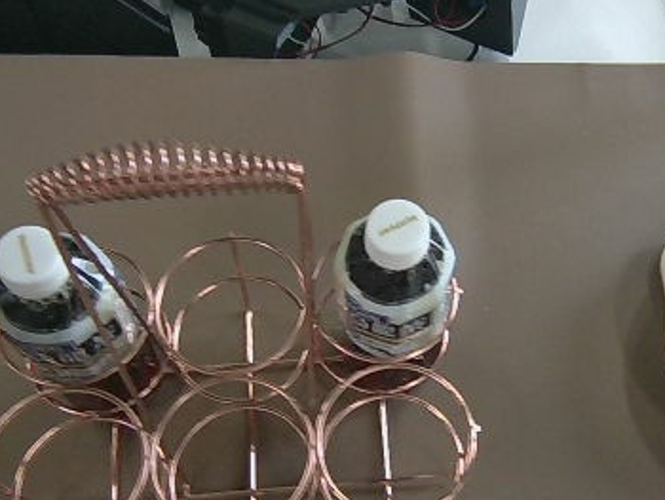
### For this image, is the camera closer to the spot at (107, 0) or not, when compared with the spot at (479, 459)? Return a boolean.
False

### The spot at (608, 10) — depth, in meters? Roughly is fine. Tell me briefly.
Its depth is about 0.89 m.

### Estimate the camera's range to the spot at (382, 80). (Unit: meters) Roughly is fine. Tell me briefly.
Roughly 0.72 m.

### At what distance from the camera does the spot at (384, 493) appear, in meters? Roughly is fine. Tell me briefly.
It's about 0.57 m away.

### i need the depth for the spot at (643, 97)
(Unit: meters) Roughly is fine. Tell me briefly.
It's roughly 0.71 m from the lens.

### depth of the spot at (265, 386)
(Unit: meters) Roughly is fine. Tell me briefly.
Roughly 0.61 m.

